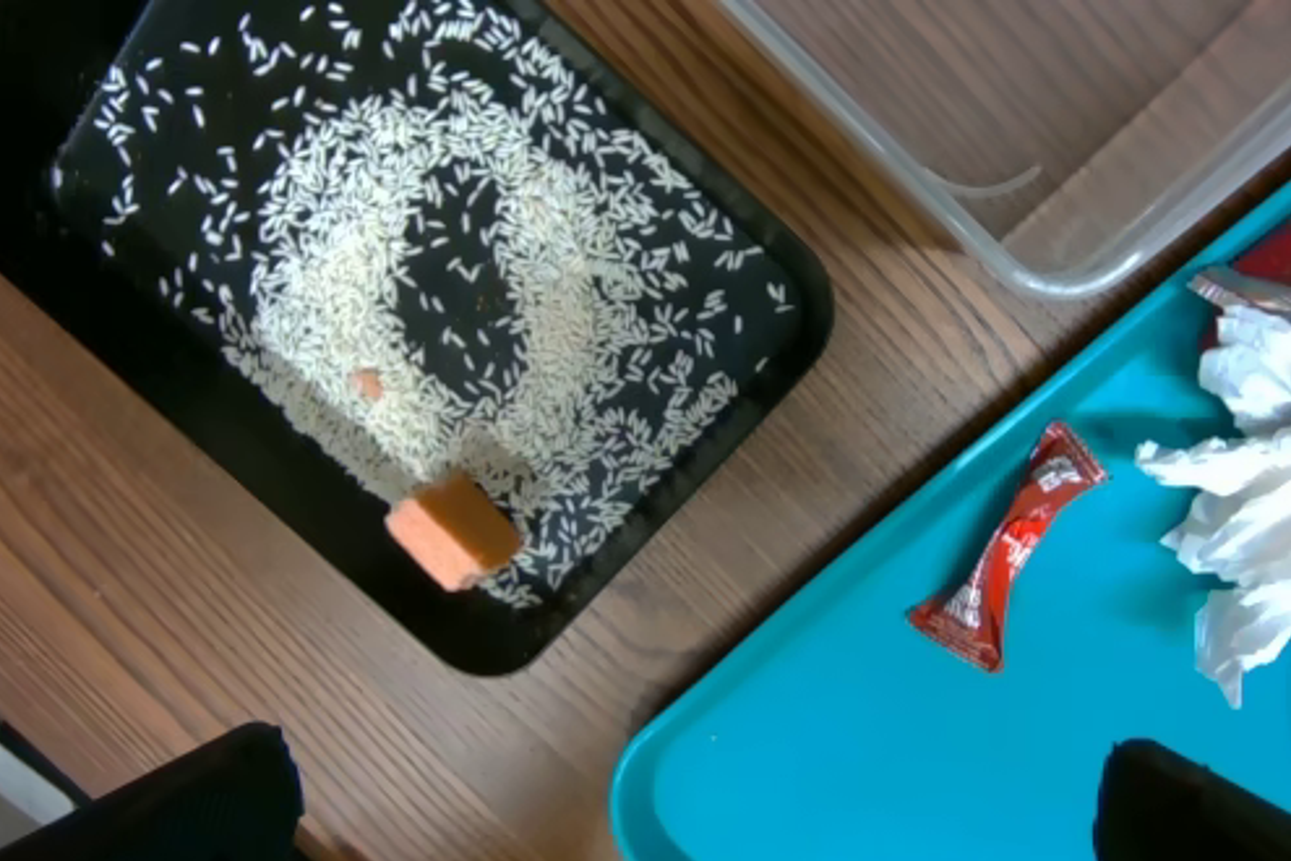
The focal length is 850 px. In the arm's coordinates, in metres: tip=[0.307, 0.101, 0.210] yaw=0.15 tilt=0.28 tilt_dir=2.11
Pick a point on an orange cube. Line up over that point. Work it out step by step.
Orange cube: at (455, 530)
Where the gripper would land: (761, 446)
Gap right in the image ~ -0.102 m
Gap up in the image ~ -0.026 m
Image right, in the arm's axes = (cos(yaw), sin(yaw)) = (cos(0.15), sin(0.15)) = (0.989, 0.149)
Image up, in the arm's axes = (-sin(yaw), cos(yaw)) = (-0.149, 0.989)
Move = gap right * image right + gap up * image up = -0.102 * (0.989, 0.149) + (-0.026) * (-0.149, 0.989) = (-0.097, -0.041) m
Goal = tip + move = (0.307, 0.101) + (-0.097, -0.041) = (0.210, 0.060) m
Length of the move = sqrt((-0.097)**2 + (-0.041)**2) = 0.105 m
Lined up already (within 0.02 m)? 0.105 >= 0.02, so no
